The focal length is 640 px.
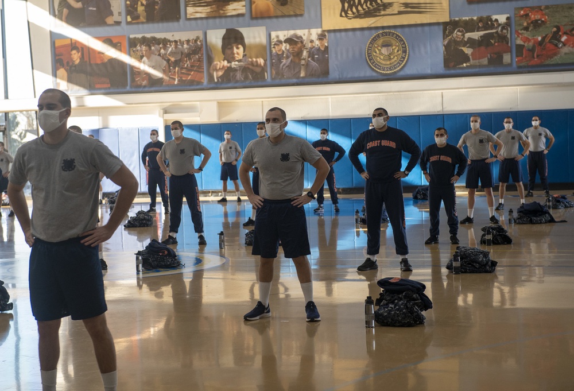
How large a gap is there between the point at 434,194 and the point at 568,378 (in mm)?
7625

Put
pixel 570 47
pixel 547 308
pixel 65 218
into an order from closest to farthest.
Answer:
1. pixel 65 218
2. pixel 547 308
3. pixel 570 47

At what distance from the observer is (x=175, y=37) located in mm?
27281

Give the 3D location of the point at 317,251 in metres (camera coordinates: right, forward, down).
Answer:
(0.57, 11.88, 1.03)

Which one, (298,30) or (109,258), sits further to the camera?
(298,30)

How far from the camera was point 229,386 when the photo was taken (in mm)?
4898

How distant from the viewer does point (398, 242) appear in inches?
372

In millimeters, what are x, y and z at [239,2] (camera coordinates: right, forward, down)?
(-2011, 26875, -8092)

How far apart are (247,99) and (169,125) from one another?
375 centimetres

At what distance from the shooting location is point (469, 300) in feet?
24.6

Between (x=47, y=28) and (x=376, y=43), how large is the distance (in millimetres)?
14489

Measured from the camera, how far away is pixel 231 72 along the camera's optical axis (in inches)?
1060

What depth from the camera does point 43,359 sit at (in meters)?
4.43

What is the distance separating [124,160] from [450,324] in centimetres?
2361

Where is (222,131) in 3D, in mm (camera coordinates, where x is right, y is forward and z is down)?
(-2748, 27500, -2735)

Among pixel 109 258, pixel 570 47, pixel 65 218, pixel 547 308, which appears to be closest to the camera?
pixel 65 218

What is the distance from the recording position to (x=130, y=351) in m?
5.87

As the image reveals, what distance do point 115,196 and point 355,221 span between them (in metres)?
11.0

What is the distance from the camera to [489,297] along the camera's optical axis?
764cm

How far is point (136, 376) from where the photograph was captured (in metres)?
5.16

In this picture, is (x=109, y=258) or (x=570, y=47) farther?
(x=570, y=47)

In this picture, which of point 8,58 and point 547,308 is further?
point 8,58

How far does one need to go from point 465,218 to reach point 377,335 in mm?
9851
